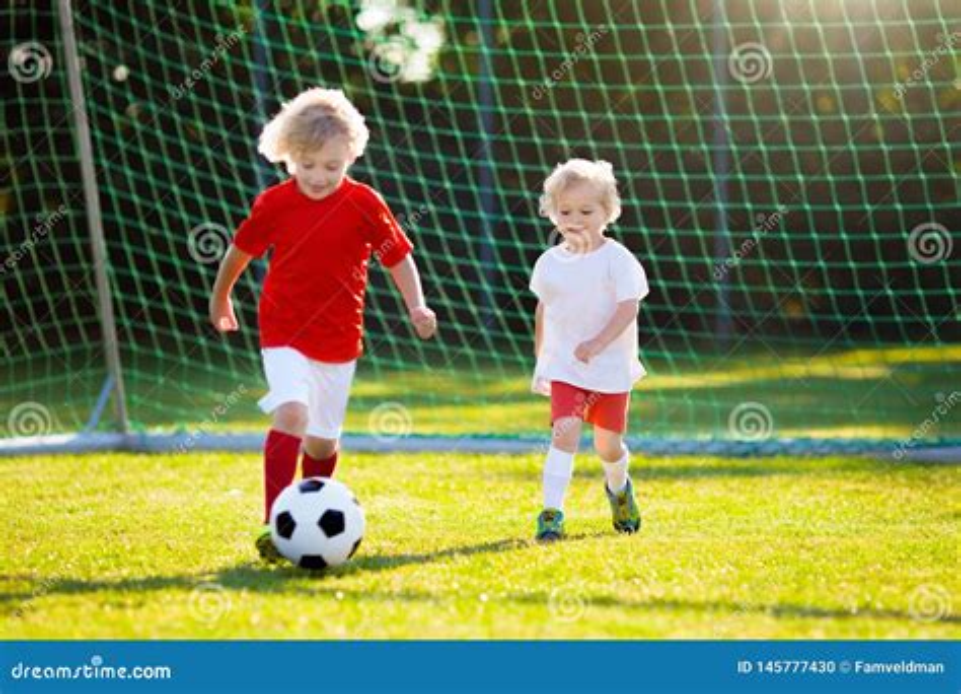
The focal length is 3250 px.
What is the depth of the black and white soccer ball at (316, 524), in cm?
831.2
